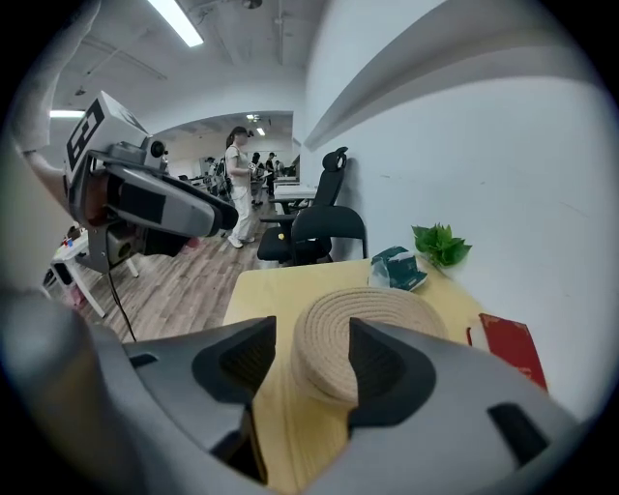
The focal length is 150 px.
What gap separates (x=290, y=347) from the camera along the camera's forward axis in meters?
0.216

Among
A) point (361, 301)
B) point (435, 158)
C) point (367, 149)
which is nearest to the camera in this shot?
point (361, 301)

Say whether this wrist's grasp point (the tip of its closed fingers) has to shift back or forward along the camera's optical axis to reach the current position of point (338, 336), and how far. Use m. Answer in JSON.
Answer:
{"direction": "forward", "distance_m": 0.058}

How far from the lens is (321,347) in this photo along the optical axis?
0.148 m

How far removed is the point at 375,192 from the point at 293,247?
557 mm

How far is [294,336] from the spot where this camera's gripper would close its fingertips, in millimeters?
72

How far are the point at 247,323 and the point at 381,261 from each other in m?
0.293

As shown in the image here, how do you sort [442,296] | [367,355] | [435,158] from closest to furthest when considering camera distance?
1. [367,355]
2. [442,296]
3. [435,158]

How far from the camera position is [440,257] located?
34.7 centimetres

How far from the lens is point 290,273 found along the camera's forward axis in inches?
15.67

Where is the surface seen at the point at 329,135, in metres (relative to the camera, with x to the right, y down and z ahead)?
(0.190, -1.239, 1.384)

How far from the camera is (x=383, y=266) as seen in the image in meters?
0.290

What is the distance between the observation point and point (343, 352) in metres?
0.146

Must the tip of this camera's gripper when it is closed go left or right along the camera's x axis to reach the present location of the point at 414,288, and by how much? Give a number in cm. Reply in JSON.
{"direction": "right", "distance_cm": 27.1}

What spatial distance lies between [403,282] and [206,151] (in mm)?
5808

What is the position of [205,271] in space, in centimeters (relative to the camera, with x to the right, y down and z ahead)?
(-120.5, 26.7, 143.0)

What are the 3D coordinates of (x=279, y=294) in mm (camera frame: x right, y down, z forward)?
(-77, 109, 326)

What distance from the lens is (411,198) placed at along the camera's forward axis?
1.651 ft

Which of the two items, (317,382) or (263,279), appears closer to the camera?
(317,382)

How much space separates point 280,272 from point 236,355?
354 mm

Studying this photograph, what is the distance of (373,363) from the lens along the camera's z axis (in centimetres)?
6.4

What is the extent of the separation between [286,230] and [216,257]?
52.06 inches

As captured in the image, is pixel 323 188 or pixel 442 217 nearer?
pixel 442 217

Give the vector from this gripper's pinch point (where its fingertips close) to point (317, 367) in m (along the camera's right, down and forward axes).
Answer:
(0.013, 0.069, 0.017)

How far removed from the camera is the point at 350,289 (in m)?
0.223

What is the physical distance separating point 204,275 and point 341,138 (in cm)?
191.9

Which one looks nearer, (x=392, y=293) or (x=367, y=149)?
(x=392, y=293)
